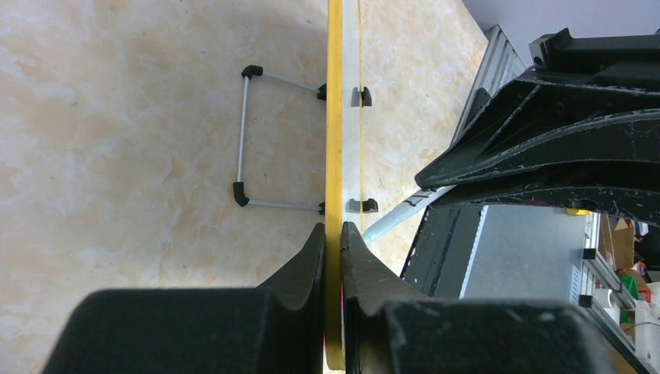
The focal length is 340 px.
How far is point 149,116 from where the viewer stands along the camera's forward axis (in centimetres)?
31.1

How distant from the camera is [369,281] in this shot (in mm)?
84

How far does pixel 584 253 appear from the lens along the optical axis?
0.82m

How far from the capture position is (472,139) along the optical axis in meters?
0.20

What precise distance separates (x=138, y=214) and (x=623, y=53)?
0.34 m

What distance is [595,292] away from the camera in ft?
2.66

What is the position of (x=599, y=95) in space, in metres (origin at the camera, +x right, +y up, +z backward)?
(0.111, 0.039, -0.140)

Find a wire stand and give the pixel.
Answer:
[242,140]

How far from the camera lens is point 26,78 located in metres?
0.26

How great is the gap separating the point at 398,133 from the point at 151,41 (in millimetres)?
336

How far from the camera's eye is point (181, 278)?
304 millimetres

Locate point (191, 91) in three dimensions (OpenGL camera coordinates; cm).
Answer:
(-14.5, 9.7, -33.8)

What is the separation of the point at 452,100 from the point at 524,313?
2.070ft

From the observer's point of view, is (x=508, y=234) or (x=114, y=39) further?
(x=508, y=234)

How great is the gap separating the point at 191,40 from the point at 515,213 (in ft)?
2.08

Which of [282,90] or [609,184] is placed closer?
[609,184]

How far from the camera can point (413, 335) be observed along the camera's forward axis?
36 mm

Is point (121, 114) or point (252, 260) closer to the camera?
point (121, 114)
